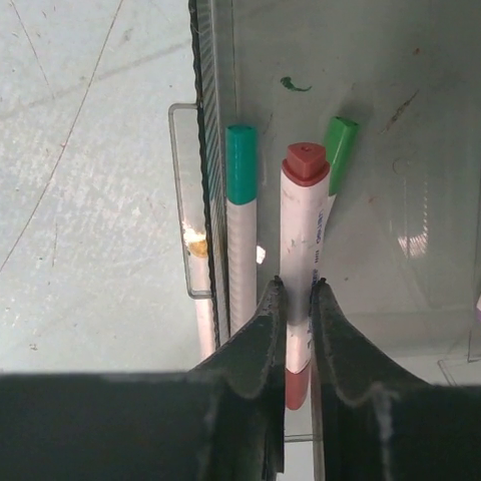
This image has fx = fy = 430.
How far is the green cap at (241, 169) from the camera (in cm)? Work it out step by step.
True span ≈ 3.1 cm
Edge pixels: (241, 125), (242, 203)
Span in pixels = √((242 - 241)² + (203 - 125)²) = 78 px
Distance = focal length · true span / span in pixels = 430 · 3.1 / 78 = 17.1 cm
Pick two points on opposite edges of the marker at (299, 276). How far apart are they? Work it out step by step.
True span ≈ 1.2 cm
Edge pixels: (280, 275), (318, 277)
Span in pixels = √((318 - 280)² + (277 - 275)²) = 38 px
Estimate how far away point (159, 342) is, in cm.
22.6
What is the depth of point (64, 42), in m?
0.158
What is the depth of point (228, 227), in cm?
19.0
